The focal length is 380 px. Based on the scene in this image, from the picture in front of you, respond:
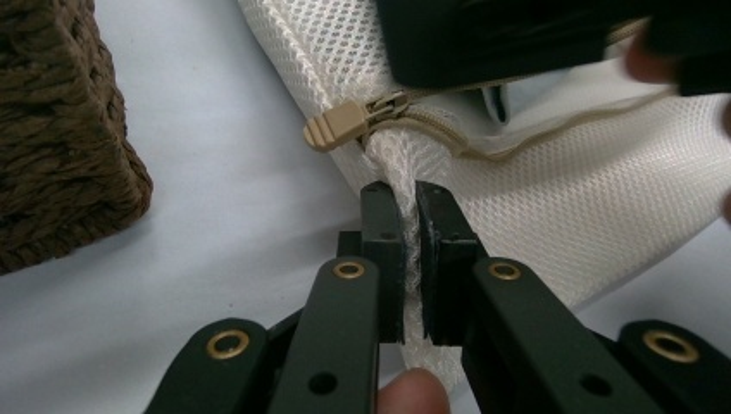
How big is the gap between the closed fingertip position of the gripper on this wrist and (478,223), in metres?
0.031

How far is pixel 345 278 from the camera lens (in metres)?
0.069

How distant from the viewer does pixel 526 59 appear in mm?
63

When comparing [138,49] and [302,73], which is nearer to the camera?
[302,73]

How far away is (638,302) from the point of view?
135mm

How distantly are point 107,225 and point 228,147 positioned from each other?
0.155 feet

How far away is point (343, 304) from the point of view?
0.207 feet

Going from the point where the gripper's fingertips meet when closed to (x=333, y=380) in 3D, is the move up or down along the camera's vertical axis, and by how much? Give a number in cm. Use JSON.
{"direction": "down", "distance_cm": 2.1}

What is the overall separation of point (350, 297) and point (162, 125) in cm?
10.7

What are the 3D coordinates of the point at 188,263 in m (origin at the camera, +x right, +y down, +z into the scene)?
(-0.052, 0.016, 0.110)

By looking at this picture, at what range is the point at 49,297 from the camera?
0.316 ft

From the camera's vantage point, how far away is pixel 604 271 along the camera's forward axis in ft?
0.431

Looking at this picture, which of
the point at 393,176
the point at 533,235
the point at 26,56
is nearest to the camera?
the point at 26,56

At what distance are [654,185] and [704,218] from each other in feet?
0.092

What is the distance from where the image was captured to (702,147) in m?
0.172

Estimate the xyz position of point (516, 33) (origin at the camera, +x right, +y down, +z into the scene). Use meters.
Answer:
(0.025, -0.029, 0.062)

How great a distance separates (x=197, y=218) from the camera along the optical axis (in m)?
0.118

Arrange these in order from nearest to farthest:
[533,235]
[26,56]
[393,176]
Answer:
[26,56]
[393,176]
[533,235]

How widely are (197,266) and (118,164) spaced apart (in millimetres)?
37

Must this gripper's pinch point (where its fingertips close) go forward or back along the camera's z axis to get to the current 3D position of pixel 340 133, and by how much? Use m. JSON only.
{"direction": "back", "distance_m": 0.030}

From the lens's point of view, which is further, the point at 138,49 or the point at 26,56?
the point at 138,49

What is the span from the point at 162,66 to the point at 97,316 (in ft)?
0.322

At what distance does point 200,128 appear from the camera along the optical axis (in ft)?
0.445

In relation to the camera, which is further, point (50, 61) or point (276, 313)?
point (276, 313)

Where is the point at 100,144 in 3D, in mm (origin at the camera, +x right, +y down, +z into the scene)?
(-57, -14, 80)

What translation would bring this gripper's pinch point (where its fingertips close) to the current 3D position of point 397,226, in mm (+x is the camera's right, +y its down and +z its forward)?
(-3, 2, -31)

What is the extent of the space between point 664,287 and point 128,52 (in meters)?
0.232
